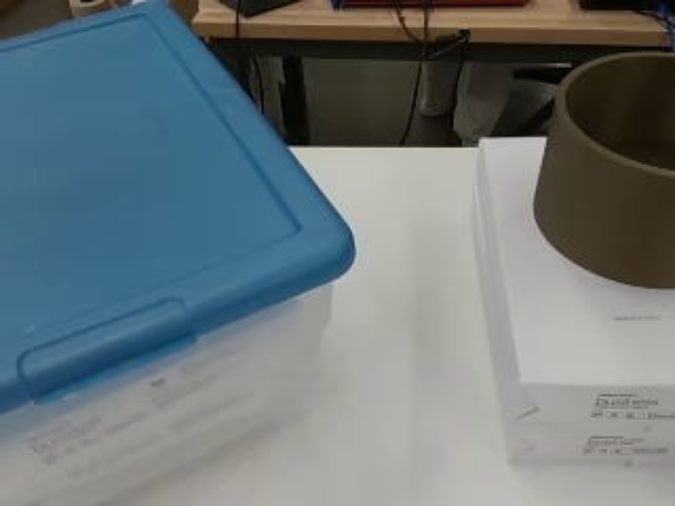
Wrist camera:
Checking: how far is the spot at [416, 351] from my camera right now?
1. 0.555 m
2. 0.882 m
1. 0.555 m
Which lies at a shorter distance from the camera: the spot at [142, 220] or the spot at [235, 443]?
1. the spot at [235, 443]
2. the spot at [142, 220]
2. the spot at [142, 220]
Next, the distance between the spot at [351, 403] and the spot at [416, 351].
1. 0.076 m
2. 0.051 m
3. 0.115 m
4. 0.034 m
1. 0.076 m
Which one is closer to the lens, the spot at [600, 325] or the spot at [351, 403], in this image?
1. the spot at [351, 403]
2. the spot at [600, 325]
2. the spot at [600, 325]
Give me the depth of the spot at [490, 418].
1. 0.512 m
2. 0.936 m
1. 0.512 m
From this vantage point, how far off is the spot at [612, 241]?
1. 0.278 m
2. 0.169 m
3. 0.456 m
3. 0.456 m
